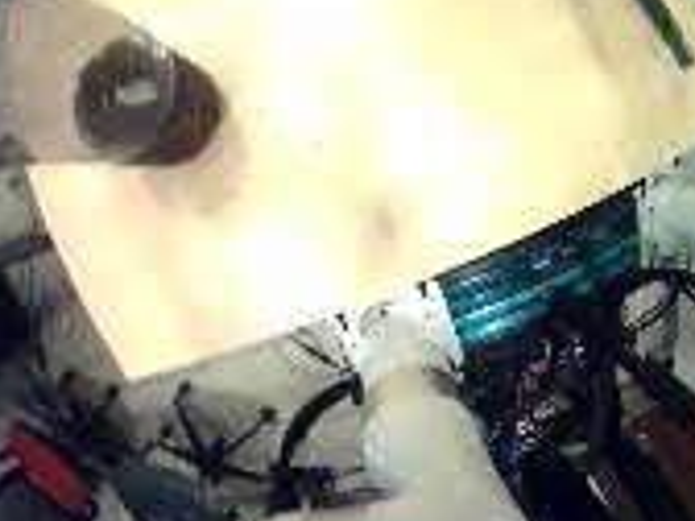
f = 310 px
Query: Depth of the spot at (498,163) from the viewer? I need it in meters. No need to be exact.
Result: Maybe 0.30 meters.
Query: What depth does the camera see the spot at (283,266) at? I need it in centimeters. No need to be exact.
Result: Roughly 33 centimeters from the viewpoint.
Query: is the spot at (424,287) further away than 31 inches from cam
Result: No.
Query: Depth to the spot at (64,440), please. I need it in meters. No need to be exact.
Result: I'd say 1.16 meters.
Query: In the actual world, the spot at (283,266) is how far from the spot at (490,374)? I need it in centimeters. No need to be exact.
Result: Around 35 centimeters.
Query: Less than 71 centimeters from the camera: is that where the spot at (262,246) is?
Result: Yes.
